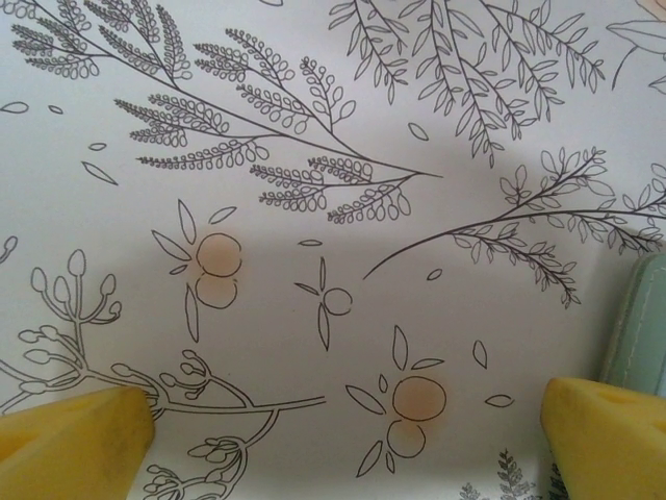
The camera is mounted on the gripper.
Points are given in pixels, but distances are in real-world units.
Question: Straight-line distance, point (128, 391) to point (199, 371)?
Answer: Estimated: 15 mm.

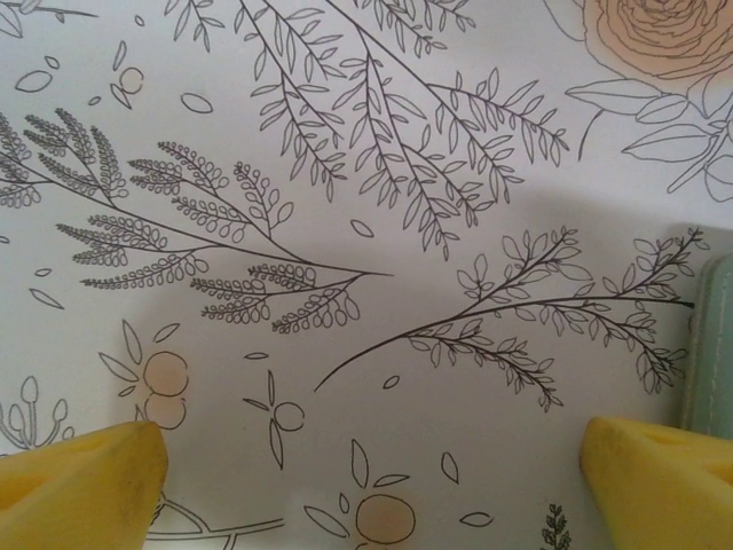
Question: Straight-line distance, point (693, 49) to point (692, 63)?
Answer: Estimated: 3 mm.

